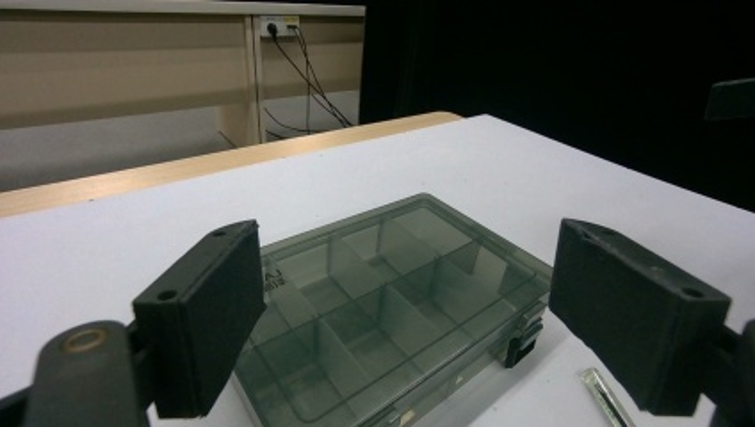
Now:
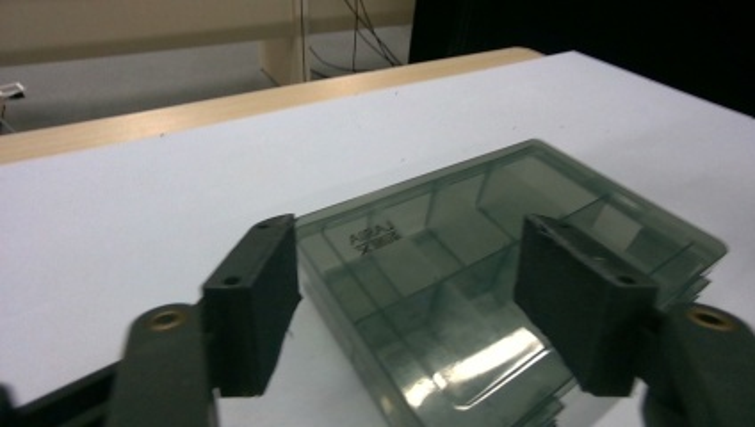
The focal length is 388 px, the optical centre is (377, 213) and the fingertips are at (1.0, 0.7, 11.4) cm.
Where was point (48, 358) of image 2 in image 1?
out of view
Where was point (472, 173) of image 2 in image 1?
[368, 224]
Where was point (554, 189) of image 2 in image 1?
[439, 234]
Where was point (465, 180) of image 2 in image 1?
[361, 230]
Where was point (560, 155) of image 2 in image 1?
[445, 206]
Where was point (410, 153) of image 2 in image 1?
[324, 210]
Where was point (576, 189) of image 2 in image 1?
[456, 234]
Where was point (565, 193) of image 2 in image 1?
[447, 237]
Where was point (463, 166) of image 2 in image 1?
[360, 218]
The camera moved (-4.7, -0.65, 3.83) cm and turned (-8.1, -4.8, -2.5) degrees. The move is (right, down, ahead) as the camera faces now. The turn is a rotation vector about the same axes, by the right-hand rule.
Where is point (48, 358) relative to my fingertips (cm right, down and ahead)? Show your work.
Match in image 1: out of view, so can't triangulate
Depth ≈ 18.2 cm
Right of the camera ≈ -15.6 cm
Down from the camera ≈ 6.9 cm
From the fingertips = (right, down, depth) - fingertips = (-15.6, 6.9, 18.2) - (1.0, 0.7, 11.4) = (-16.6, 6.2, 6.8) cm
Between the fingers? no
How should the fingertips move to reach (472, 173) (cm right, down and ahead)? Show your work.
Match in image 1: (368, 224)
Lens distortion: small
Without the rotation = (368, 224) rotated by (8.1, 4.8, 2.5) degrees = (401, 169)
Shift in x = 401 - 472 = -71 px
Pixels from centre = 401 - 377 = 24 px
Depth = (focal length × move right - pixels from centre × move ahead) / shift = (388 × (-4.7) - 24 × 3.83) / (-71) = (-1823.6 - 91.92) / (-71) = -1915.52 / (-71) = 27.0 cm
Right of the camera = (x - centre x) × depth / focal length = (472 - 377) × 27.0 / 388 = 6.6 cm
Down from the camera = (y - centre y) × depth / focal length = (173 - 213) × 27.0 / 388 = -2.8 cm
From the fingertips = (right, down, depth) - fingertips = (6.6, -2.8, 27.0) - (1.0, 0.7, 11.4) = (5.6, -3.5, 15.6) cm
Between the fingers? no
